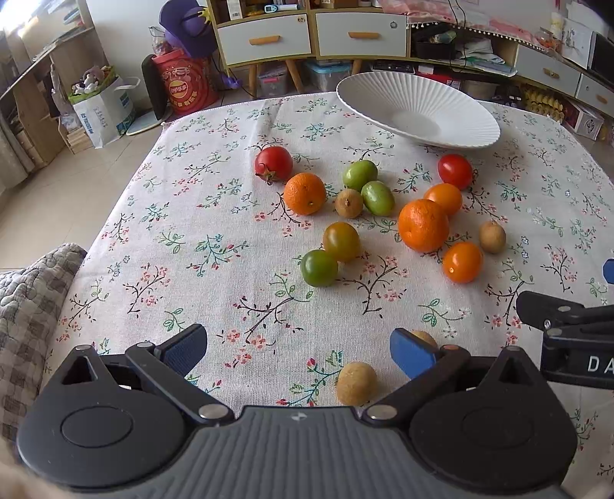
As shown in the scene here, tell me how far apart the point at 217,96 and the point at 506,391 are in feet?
4.823

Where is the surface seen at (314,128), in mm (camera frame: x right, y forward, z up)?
(21, 339, 173)

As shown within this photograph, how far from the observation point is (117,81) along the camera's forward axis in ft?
3.323

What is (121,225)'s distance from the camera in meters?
0.289

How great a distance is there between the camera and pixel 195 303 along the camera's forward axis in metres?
0.217

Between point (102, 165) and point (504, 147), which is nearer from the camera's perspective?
point (504, 147)

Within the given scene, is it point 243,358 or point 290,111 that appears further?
point 290,111

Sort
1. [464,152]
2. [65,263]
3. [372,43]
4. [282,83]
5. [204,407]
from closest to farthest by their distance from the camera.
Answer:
[204,407] < [65,263] < [464,152] < [372,43] < [282,83]

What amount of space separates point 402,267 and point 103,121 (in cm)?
155.7

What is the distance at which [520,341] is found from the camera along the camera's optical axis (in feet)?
0.526

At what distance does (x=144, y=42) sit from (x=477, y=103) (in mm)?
1563

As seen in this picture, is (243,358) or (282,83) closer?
(243,358)

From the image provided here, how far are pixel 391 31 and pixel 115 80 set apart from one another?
132.3cm

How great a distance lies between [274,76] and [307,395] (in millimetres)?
1252

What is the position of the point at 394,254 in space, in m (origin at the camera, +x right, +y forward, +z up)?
(0.077, 0.220, 0.007)

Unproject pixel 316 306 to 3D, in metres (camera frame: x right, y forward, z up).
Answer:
(0.013, 0.204, -0.031)

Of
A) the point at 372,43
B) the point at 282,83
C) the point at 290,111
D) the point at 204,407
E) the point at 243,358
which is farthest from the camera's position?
the point at 282,83

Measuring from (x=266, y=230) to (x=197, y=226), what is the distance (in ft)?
0.239

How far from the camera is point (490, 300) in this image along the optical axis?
185mm

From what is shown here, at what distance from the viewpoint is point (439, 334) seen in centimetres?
17.6

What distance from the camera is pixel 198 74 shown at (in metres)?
1.041

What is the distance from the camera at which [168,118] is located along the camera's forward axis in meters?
1.165

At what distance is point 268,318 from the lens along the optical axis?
0.203m
